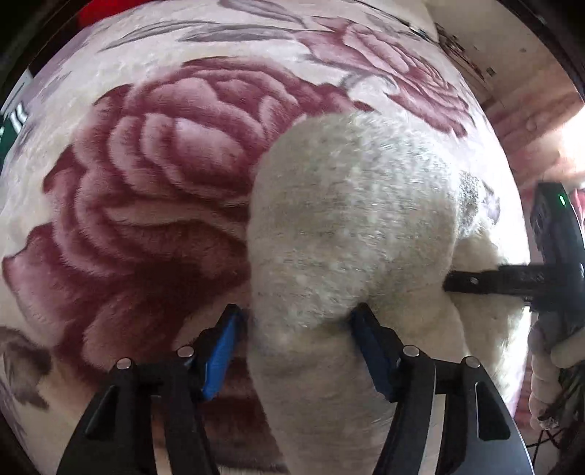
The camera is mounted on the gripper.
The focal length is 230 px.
Question: Between pixel (387, 353) and pixel (301, 349), which is nearer the lens?
a. pixel (387, 353)
b. pixel (301, 349)
Answer: a. pixel (387, 353)

Question: What's the camera depth reading for pixel (215, 351)?
a. 0.019 meters
b. 0.076 meters
c. 0.152 meters
d. 0.038 meters
Answer: b. 0.076 meters

Question: Determine whether pixel (259, 358) is located at a distance greater than 0.07 meters from the camera.
a. No
b. Yes
Answer: b. Yes

Question: What depth would a depth sensor at the camera report for pixel (190, 171)?
a. 0.185 meters
b. 0.106 meters
Answer: a. 0.185 meters

Question: Distance of pixel (284, 223) from the lens?
a. 0.623 meters
b. 0.104 meters
c. 0.343 meters
d. 0.189 meters
Answer: b. 0.104 meters

Question: Find the distance between pixel (326, 174) and the camera.
a. 0.144 meters
b. 0.099 meters
Answer: b. 0.099 meters

Question: Say how far pixel (301, 349) is from pixel (259, 358).
a. 0.025 meters
b. 0.120 meters
c. 0.042 meters
d. 0.071 meters
Answer: a. 0.025 meters

Question: In the actual world, pixel (215, 351) is how far from pixel (387, 353)?
a. 0.126 meters
b. 0.066 meters
Answer: b. 0.066 meters

